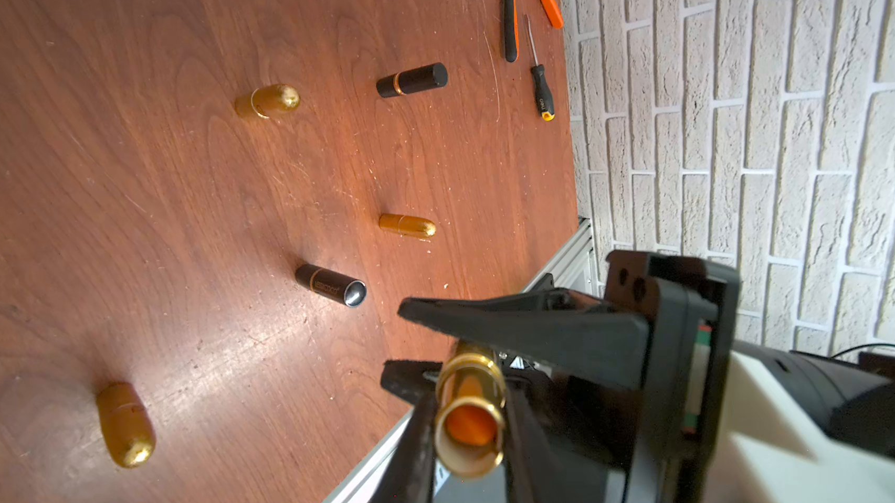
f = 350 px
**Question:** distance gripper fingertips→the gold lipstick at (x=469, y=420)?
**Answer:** 14 millimeters.

